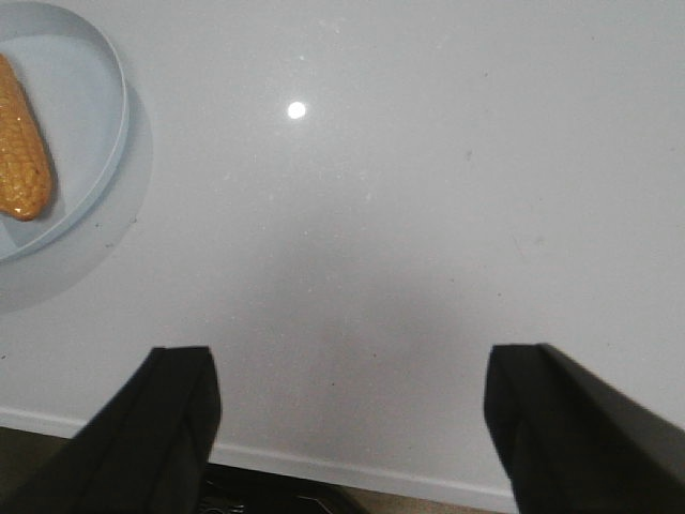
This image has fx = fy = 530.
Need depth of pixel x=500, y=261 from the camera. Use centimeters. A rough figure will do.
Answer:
28 centimeters
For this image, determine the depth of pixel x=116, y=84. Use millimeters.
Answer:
346 millimeters
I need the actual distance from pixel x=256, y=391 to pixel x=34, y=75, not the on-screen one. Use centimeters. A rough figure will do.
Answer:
26 centimeters
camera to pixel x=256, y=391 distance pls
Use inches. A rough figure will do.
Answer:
11 inches
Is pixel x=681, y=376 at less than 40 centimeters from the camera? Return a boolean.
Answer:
true
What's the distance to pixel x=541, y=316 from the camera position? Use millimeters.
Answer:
273 millimeters
